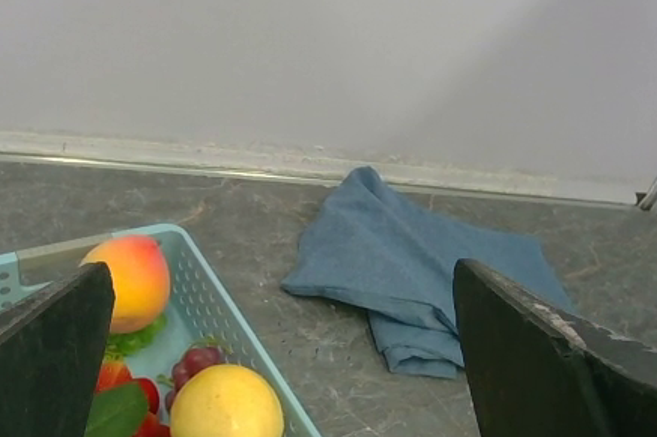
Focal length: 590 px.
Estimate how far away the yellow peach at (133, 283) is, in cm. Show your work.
Physical size ≈ 7.2 cm
Edges: (114, 239), (150, 322)
Size in pixels = √((150 − 114)² + (322 − 239)²) = 90 px
Distance from the camera = focal length × physical size / size in pixels = 590 × 7.2 / 90 = 47.2 cm
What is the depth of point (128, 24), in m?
0.679
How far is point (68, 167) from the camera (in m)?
0.718
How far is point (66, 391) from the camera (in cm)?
11.7
